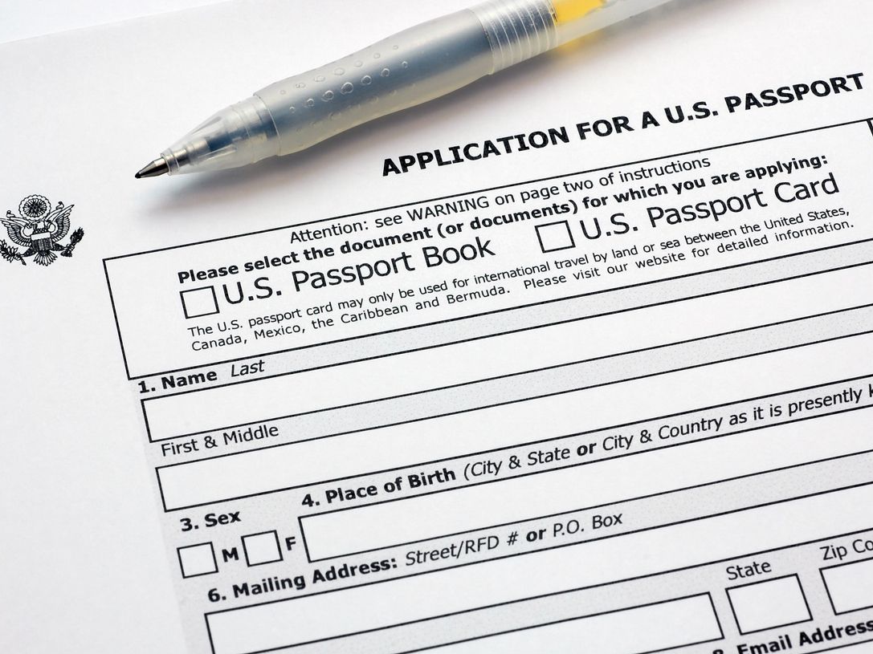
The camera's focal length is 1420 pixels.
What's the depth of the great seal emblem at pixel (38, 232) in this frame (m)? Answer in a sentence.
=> Relative to the camera, the great seal emblem at pixel (38, 232) sits at a depth of 0.242m.
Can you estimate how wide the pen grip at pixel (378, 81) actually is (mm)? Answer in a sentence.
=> For the pen grip at pixel (378, 81), the width is 12mm.
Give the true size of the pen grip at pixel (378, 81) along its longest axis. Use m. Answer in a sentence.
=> Taking its longest dimension, the pen grip at pixel (378, 81) measures about 0.040m.
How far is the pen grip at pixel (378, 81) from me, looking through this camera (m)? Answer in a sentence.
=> Relative to the camera, the pen grip at pixel (378, 81) sits at a depth of 0.247m.
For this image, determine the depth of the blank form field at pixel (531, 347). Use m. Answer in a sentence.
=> The blank form field at pixel (531, 347) sits 0.239m from the camera.
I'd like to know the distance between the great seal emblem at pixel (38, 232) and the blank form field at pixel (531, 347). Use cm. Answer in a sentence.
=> From the great seal emblem at pixel (38, 232) to the blank form field at pixel (531, 347) it is 8.6cm.
